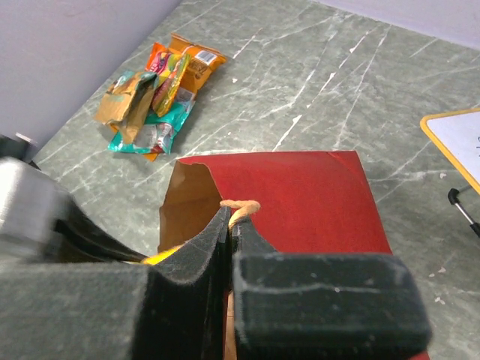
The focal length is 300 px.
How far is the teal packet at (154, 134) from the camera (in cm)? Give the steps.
Physical size ≈ 7.9 cm
Endpoints: (147, 115), (161, 152)
Apparent size = sqrt((161 - 147)^2 + (152 - 115)^2) = 40 px
Depth = focal length * physical size / apparent size = 300 * 7.9 / 40 = 59.2 cm
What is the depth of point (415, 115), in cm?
51.3
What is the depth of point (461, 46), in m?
0.541
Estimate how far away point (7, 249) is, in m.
0.135
